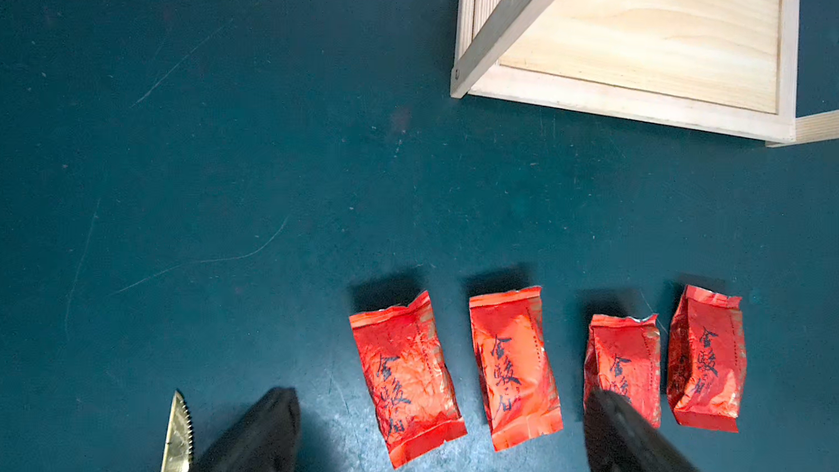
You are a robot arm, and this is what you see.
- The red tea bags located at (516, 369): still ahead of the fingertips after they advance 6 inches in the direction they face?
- No
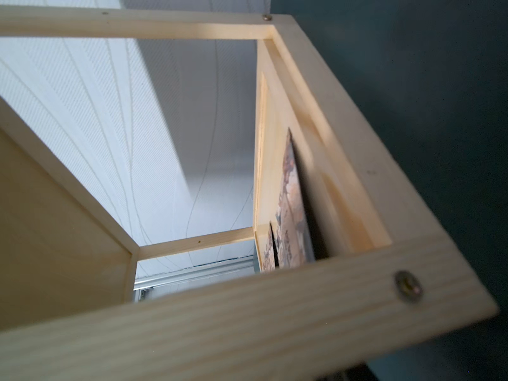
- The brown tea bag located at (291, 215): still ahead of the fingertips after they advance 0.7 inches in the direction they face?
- Yes
